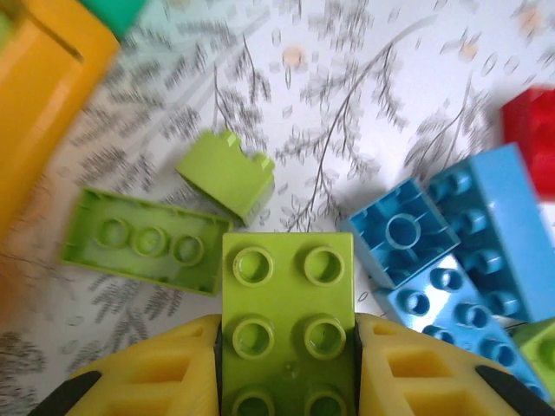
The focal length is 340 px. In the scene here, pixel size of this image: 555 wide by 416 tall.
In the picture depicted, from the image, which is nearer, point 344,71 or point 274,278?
point 274,278

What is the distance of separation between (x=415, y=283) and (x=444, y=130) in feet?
0.258

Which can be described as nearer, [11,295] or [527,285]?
[527,285]

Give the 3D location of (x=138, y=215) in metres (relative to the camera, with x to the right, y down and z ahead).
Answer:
(-0.059, 0.003, 0.141)

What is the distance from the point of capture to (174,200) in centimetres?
15.1

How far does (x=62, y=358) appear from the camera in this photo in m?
0.137

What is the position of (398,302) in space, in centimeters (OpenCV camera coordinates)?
(4.5, 3.5, 12.7)

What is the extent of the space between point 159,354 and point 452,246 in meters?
0.108

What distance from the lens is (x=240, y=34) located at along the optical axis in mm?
166

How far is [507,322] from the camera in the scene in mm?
145

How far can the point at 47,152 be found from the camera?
0.405 feet

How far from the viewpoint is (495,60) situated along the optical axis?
169 millimetres

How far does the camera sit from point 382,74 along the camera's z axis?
165 mm

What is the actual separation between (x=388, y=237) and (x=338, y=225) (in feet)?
0.091

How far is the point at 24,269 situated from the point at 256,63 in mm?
139

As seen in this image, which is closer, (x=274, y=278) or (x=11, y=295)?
(x=274, y=278)

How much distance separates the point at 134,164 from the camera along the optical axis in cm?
15.3
